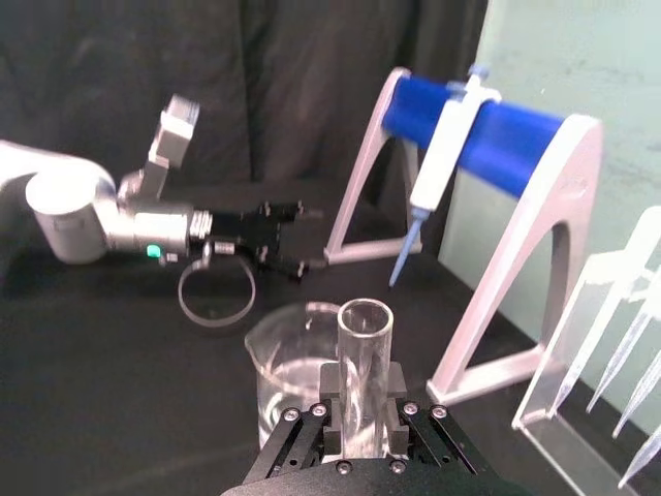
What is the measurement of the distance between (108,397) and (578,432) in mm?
448

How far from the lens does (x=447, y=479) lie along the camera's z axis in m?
0.099

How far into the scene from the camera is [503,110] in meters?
0.366

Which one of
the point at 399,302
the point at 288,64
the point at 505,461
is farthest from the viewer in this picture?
the point at 288,64

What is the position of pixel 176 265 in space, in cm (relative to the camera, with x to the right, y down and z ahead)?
(-21.9, 2.3, 57.8)

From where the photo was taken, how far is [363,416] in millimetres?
143

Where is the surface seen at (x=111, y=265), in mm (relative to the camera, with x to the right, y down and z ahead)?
(-306, 23, 566)

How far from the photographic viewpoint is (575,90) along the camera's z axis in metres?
0.693

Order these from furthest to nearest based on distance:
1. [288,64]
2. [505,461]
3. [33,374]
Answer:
[288,64] → [33,374] → [505,461]

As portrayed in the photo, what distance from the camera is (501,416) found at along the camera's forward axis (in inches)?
15.69

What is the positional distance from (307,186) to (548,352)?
626 mm

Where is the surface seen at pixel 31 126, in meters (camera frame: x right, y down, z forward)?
(-0.514, -0.211, 0.694)

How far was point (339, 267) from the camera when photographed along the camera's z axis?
2.004 feet

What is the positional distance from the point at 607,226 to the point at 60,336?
80.9 cm

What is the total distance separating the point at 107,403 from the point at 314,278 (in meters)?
0.294

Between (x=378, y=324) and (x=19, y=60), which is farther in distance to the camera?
(x=19, y=60)

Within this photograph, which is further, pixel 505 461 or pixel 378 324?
pixel 505 461

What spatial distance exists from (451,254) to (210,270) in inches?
27.80

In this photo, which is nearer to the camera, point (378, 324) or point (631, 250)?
point (378, 324)

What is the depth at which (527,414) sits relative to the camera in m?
0.380

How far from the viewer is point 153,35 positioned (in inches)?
27.00

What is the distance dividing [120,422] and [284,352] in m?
0.167

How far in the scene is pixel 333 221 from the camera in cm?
74.0
